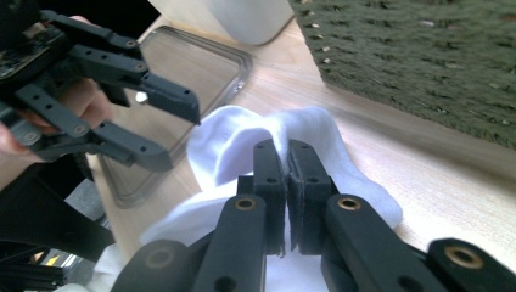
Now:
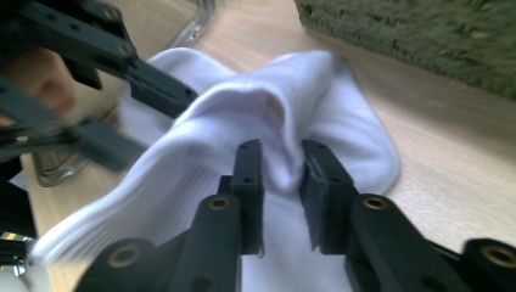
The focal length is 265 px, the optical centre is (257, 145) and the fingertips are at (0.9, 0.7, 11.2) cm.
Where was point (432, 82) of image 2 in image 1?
[422, 124]
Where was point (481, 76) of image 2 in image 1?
[453, 121]
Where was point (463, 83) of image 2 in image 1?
[443, 126]
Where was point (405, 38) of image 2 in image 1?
[399, 95]
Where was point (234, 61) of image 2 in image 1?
[270, 109]
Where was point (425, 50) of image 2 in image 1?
[414, 103]
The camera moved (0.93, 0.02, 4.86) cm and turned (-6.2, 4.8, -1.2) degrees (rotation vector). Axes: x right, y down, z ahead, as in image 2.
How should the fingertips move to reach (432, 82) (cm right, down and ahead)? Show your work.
Match in image 1: (422, 124)
Lens distortion: small
With the camera's turn undone = (422, 124) rotated by (6.2, -4.8, 1.2) degrees = (395, 100)
Parallax in x = 395 - 432 = -37 px
Pixels from centre = 395 - 257 = 138 px
Depth = (focal length * move right - pixels from centre * move ahead) / parallax = (265 * 0.93 - 138 * 4.86) / (-37) = (246.45 - 670.68) / (-37) = -424.23 / (-37) = 11.5 cm
Right of the camera = (x - centre x) * depth / focal length = (432 - 257) * 11.5 / 265 = 7.6 cm
Down from the camera = (y - centre y) * depth / focal length = (82 - 145) * 11.5 / 265 = -2.7 cm
From the fingertips = (right, down, depth) - fingertips = (7.6, -2.7, 11.5) - (0.9, 0.7, 11.2) = (6.7, -3.4, 0.3) cm
Between the fingers? no
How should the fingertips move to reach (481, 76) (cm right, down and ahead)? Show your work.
Match in image 1: (453, 121)
Lens distortion: small
With the camera's turn undone = (453, 121) rotated by (6.2, -4.8, 1.2) degrees = (424, 98)
Parallax in x = 424 - 481 = -57 px
Pixels from centre = 424 - 257 = 167 px
Depth = (focal length * move right - pixels from centre * move ahead) / parallax = (265 * 0.93 - 167 * 4.86) / (-57) = (246.45 - 811.62) / (-57) = -565.17 / (-57) = 9.9 cm
Right of the camera = (x - centre x) * depth / focal length = (481 - 257) * 9.9 / 265 = 8.4 cm
Down from the camera = (y - centre y) * depth / focal length = (76 - 145) * 9.9 / 265 = -2.6 cm
From the fingertips = (right, down, depth) - fingertips = (8.4, -2.6, 9.9) - (0.9, 0.7, 11.2) = (7.5, -3.3, -1.3) cm
Between the fingers? no
